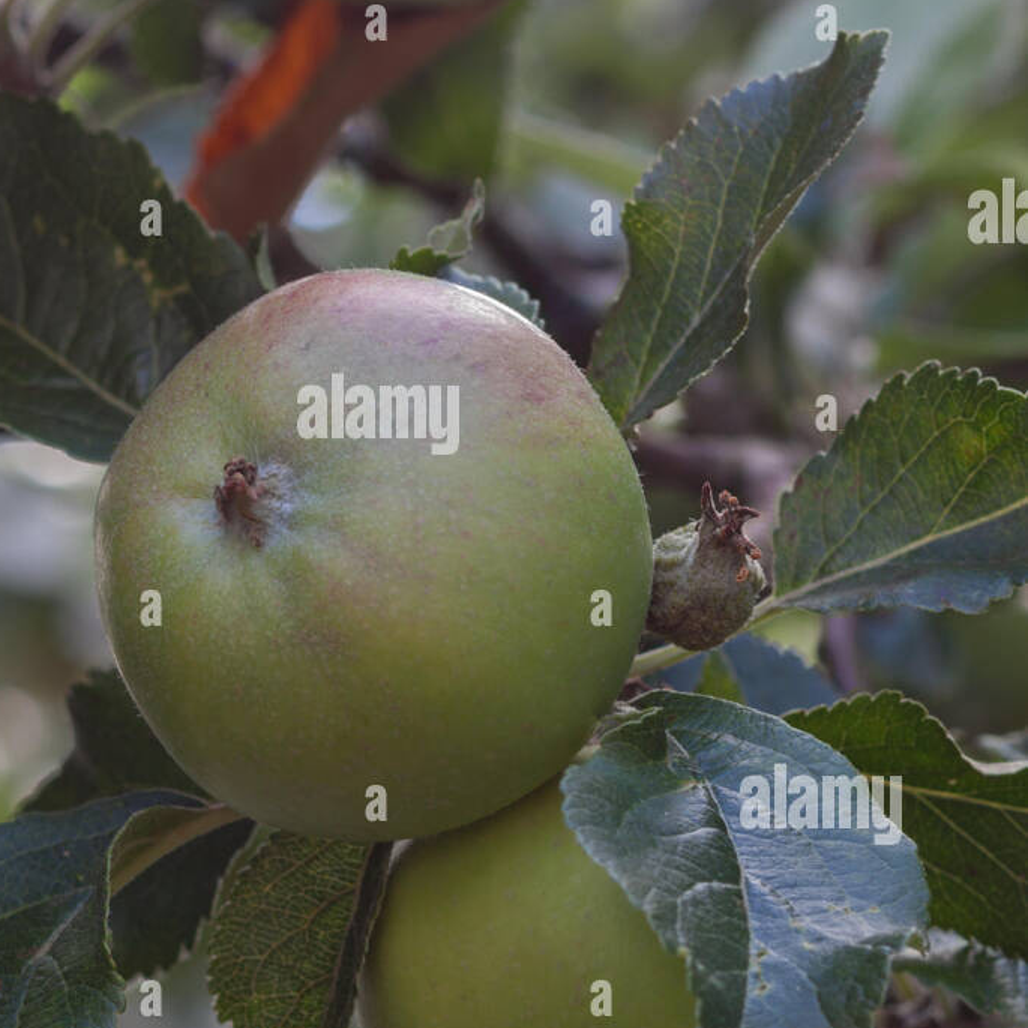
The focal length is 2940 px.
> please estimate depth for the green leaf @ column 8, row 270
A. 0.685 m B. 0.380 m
B. 0.380 m
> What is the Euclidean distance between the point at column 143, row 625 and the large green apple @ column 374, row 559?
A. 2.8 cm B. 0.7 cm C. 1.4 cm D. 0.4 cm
A. 2.8 cm
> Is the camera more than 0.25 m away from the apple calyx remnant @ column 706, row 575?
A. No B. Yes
B. Yes
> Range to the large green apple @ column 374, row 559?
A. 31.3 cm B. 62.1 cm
A. 31.3 cm
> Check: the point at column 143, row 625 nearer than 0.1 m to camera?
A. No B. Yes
A. No
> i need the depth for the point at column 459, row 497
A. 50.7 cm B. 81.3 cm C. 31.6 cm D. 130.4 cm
C. 31.6 cm
